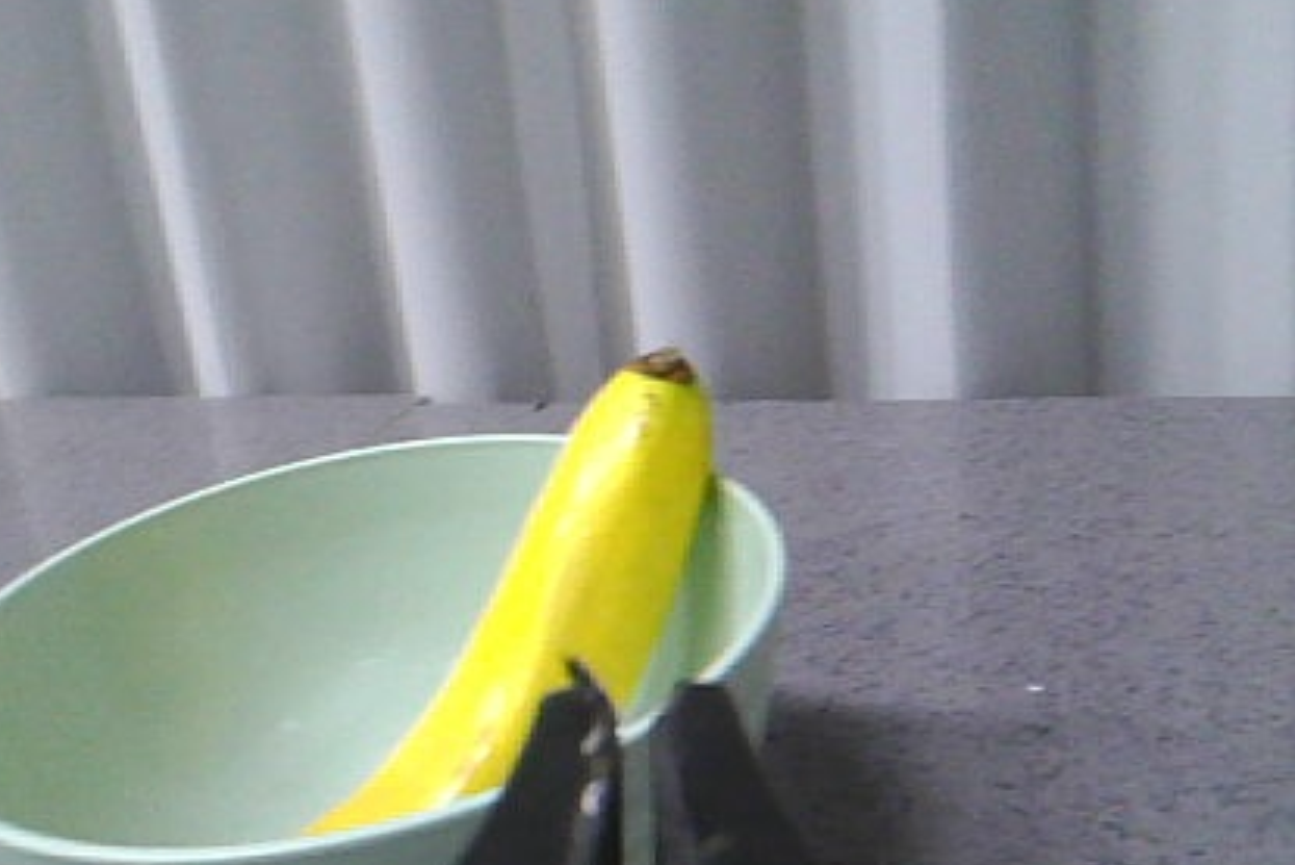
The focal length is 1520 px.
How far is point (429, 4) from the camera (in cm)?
73.1
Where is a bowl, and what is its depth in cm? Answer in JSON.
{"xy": [132, 732], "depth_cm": 40.8}
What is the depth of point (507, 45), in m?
0.74
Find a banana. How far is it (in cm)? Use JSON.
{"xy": [588, 582], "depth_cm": 36.5}
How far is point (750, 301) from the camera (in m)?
0.74
